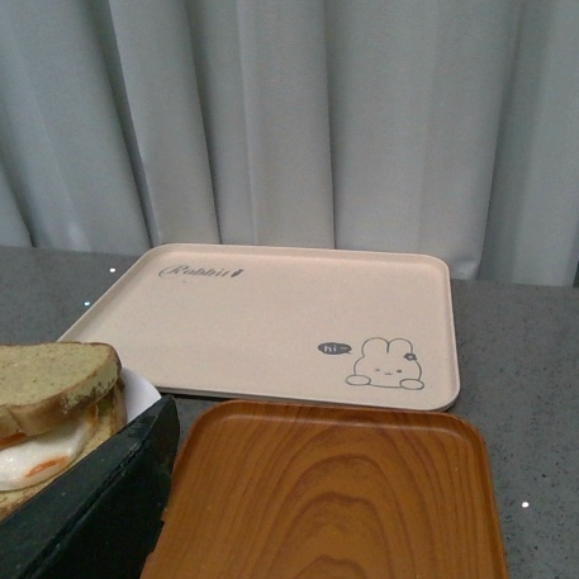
Question: How much should the hand move up or down, in its own frame, to line up with the orange wooden tray at (297, 497), in millimeters? Answer in a sentence.
Answer: Move 221 millimeters down.

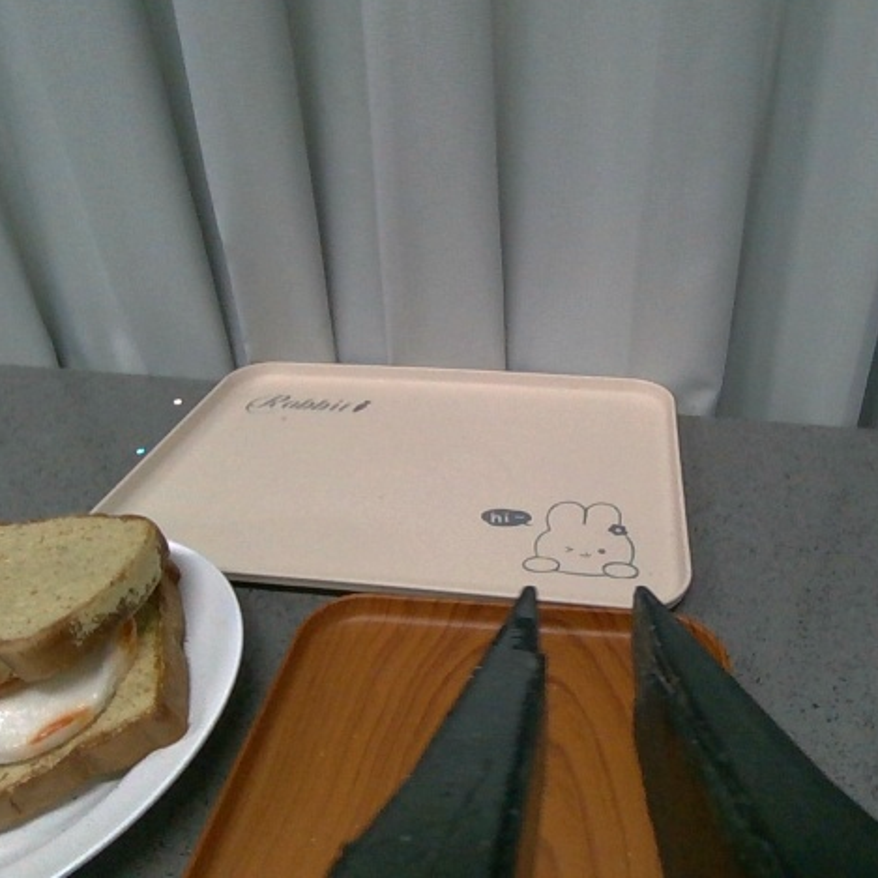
Question: How much should the hand move up or down, in its own frame, to line up with the orange wooden tray at (375, 671), in millimeters? Answer in a sentence.
Answer: Move 219 millimeters down.

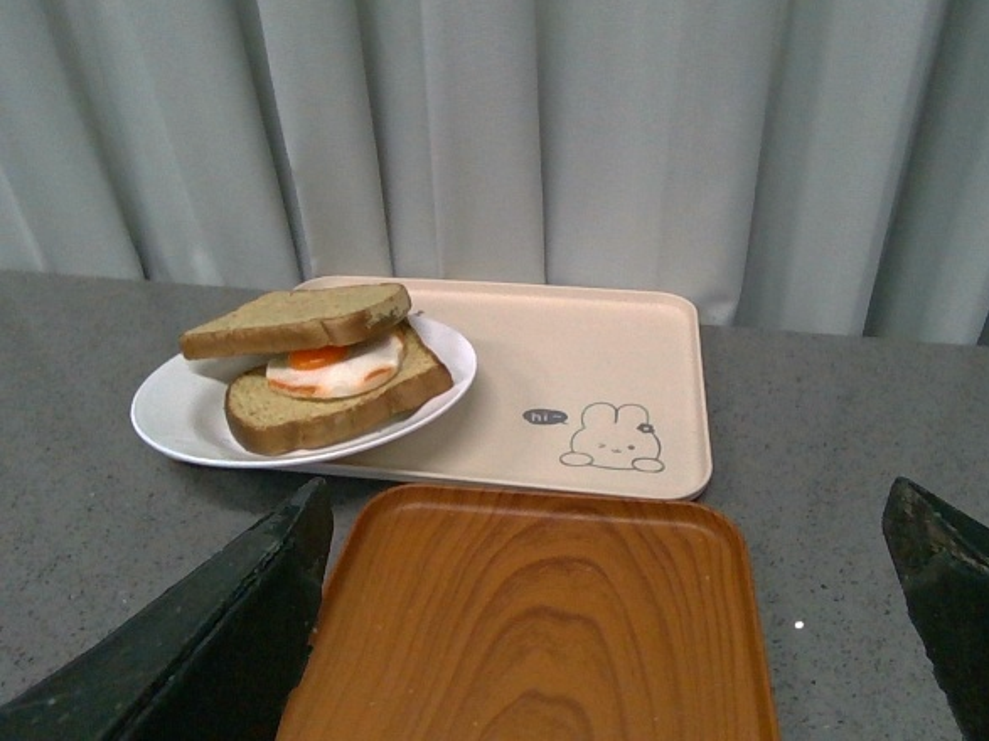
Question: How much should the hand move up or down, in its own frame, to line up with the orange wooden tray at (489, 613), in millimeters? Answer in a sentence.
Answer: Move 221 millimeters down.

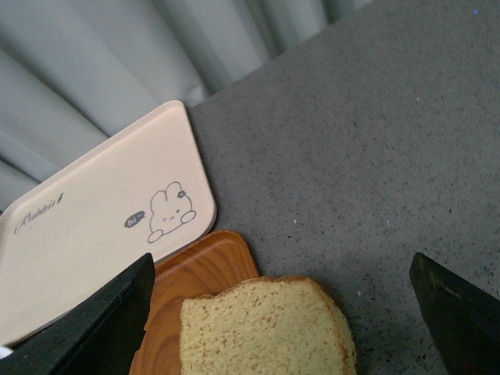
Question: How much should the hand move up or down, in its own frame, to line up with the orange wooden tray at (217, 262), in millimeters? Answer in a sentence.
Answer: Move 145 millimeters down.

